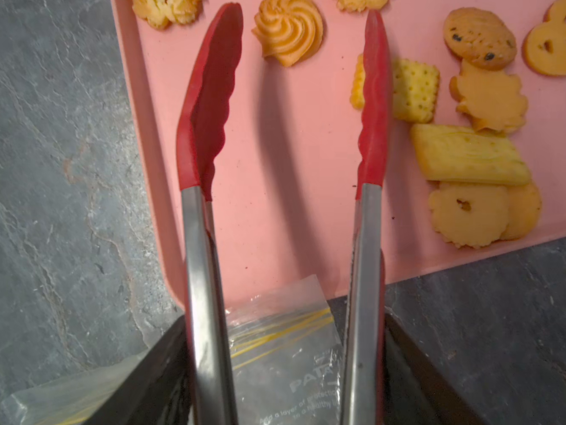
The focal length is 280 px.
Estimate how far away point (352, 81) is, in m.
0.17
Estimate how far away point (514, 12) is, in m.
0.18
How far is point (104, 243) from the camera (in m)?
0.17
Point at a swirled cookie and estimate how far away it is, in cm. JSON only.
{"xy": [288, 29], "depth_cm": 16.2}
